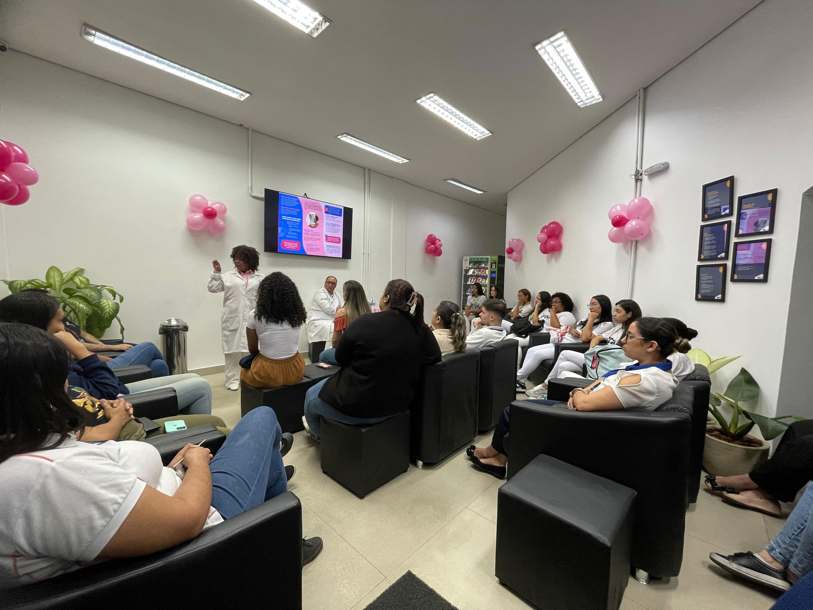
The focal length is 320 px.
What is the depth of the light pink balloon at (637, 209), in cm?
340.2
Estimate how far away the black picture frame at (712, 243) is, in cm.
255.5
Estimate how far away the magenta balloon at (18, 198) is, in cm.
249.6
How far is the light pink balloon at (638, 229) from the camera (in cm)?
339.1
